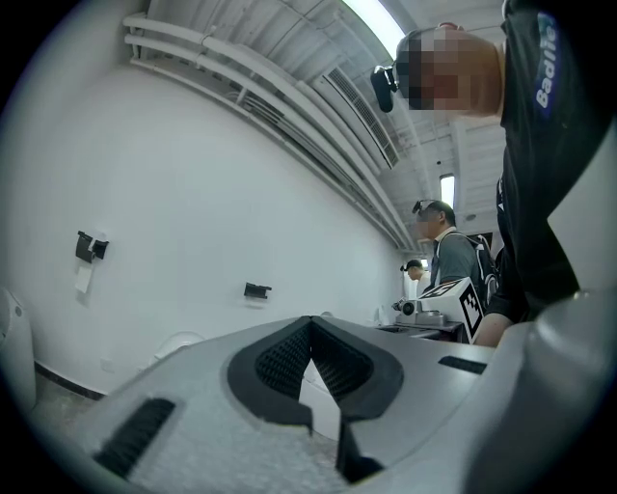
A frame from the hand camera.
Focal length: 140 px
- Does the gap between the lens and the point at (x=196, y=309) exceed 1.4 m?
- Nope
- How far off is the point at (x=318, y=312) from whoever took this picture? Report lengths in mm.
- About 1490 mm
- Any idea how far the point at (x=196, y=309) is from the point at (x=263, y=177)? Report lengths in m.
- About 1.205 m
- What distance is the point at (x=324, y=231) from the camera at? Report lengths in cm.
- About 172.3 cm
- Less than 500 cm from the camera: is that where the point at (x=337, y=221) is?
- Yep
